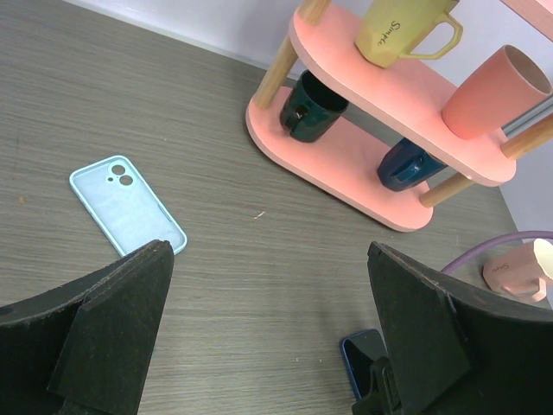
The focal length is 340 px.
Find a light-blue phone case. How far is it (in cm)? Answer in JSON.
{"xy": [127, 205], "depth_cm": 41.7}
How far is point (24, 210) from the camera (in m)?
0.368
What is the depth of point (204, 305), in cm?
40.5
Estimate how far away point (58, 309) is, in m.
0.075
